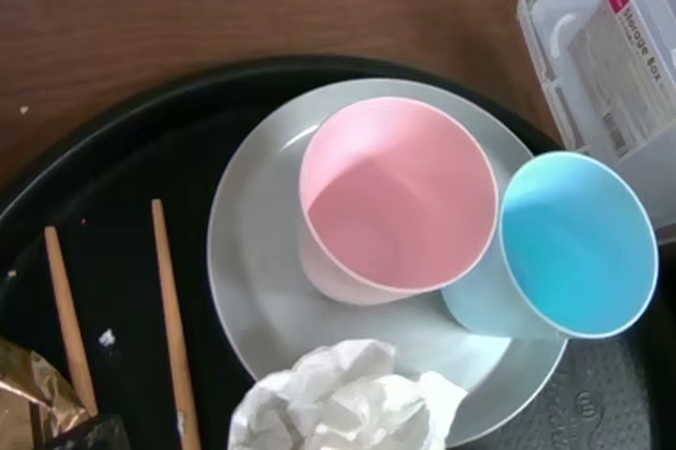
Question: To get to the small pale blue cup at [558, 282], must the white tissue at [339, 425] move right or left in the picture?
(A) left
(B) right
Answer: (B) right

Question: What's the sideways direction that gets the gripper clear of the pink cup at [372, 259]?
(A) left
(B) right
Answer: (B) right

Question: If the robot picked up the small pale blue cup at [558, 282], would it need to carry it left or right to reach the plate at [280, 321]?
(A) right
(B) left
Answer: (B) left

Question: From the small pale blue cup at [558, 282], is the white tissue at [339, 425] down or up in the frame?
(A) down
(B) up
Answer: (A) down

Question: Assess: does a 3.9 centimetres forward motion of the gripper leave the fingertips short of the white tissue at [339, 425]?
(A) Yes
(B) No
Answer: (A) Yes

